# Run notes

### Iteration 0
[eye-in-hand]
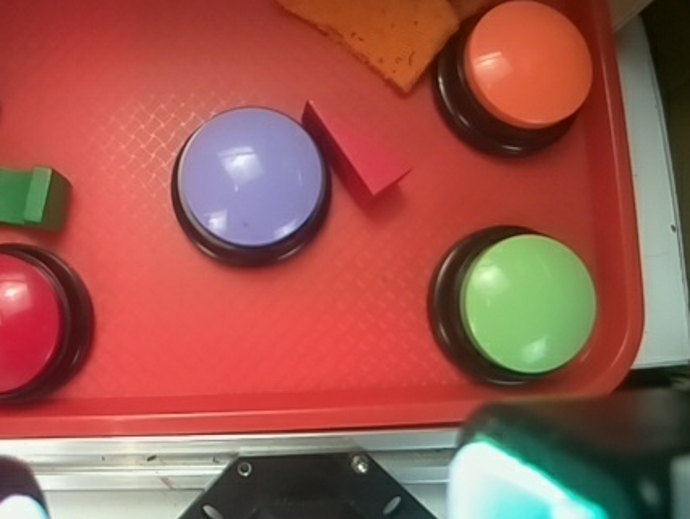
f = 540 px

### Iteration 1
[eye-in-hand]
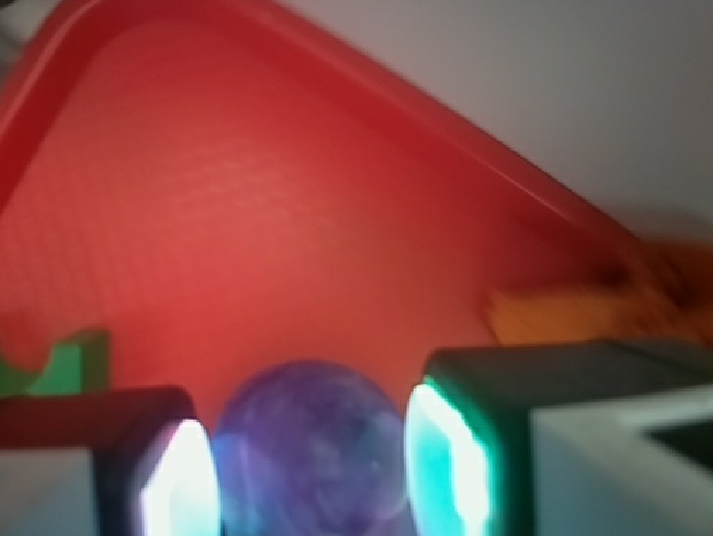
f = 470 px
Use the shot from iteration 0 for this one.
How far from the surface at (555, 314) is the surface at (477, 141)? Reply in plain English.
Estimated: 4.1 inches.
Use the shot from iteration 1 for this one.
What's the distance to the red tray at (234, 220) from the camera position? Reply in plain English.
Approximately 7.0 inches.
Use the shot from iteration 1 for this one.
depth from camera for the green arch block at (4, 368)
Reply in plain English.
6.3 inches, roughly.
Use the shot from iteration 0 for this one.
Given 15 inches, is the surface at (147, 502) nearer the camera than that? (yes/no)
yes
